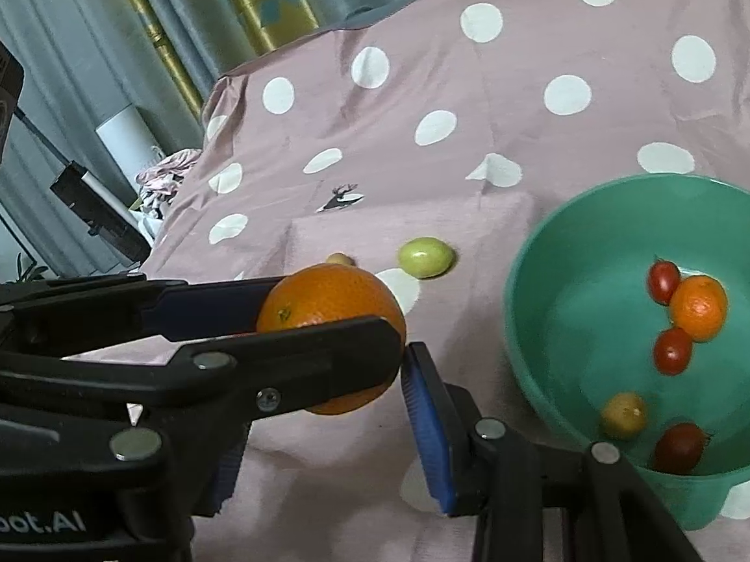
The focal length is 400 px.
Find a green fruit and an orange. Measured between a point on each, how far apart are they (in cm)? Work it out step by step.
Green fruit: at (424, 257), depth ≈ 33.2 cm
Orange: at (326, 292), depth ≈ 10.7 cm
Gap in the image plane ≈ 7.8 cm
Depth gap = 33.2 - 10.7 = 22.5 cm
Distance = √(gap in the image plane² + depth gap²) = √(7.8² + 22.5²) = 23.8 cm
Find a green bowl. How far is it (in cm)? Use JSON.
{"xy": [583, 321], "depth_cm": 22.9}
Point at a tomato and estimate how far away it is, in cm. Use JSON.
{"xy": [662, 280], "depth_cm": 20.2}
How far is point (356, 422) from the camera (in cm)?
26.3
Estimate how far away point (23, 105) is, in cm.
133.1
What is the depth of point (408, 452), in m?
0.225
